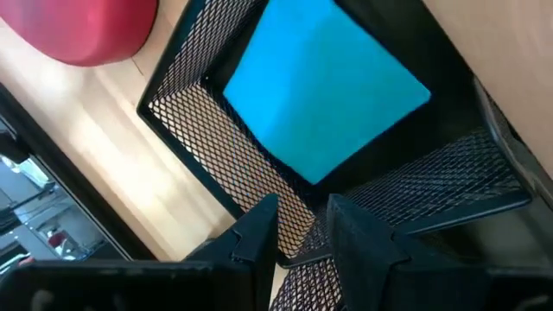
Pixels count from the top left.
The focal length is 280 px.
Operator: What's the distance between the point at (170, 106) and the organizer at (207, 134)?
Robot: approximately 2.2 cm
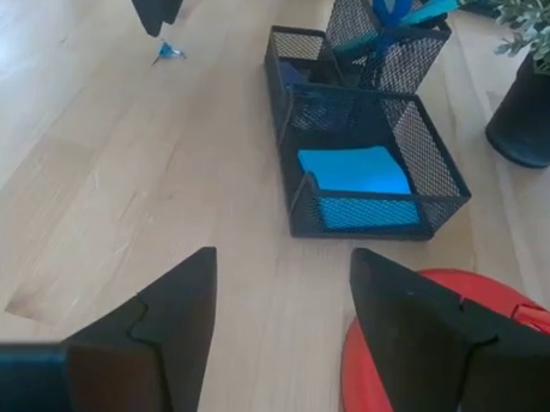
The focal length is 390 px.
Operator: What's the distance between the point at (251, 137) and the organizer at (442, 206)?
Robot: approximately 15.2 cm
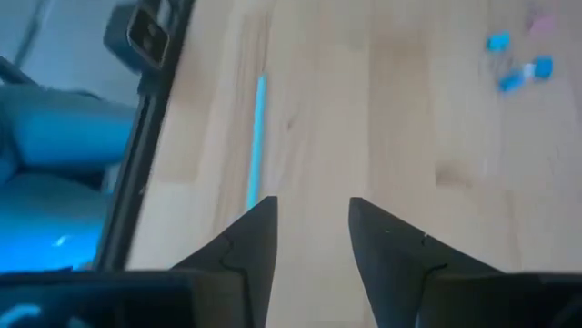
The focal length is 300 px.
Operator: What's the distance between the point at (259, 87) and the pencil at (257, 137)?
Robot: approximately 5.2 cm
